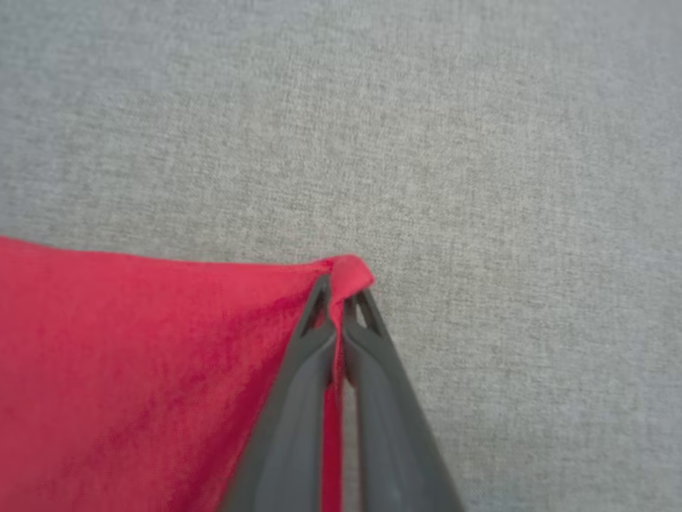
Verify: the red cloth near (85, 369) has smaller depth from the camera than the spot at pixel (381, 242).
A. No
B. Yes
B.
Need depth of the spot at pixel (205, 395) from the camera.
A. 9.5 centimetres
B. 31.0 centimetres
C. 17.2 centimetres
A.
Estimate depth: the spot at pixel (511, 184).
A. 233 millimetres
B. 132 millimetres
B.
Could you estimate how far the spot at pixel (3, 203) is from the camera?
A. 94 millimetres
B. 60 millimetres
A.
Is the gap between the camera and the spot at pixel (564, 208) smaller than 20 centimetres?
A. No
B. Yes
B.
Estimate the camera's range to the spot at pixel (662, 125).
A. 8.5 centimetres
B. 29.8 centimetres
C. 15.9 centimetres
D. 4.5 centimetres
C.
